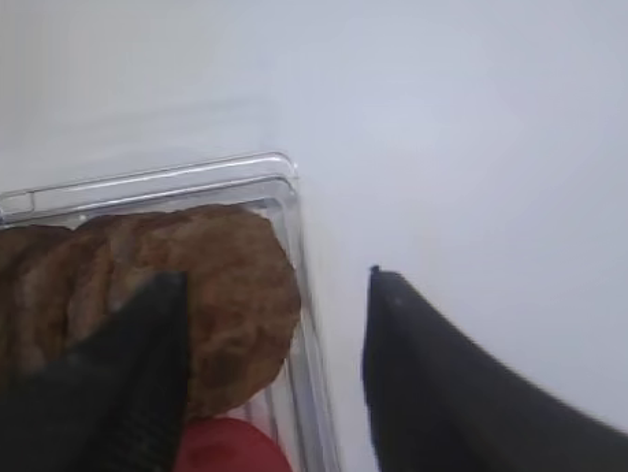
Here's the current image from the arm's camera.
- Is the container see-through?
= Yes, the container is clear.
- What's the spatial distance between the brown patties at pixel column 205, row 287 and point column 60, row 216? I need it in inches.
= 3.3
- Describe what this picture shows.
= Two dark gripper fingers reach over a clear plastic container holding overlapping brown patties and a red item, on a white surface.
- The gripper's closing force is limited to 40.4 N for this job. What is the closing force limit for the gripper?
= 40.4 N
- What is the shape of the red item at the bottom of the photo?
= Rounded
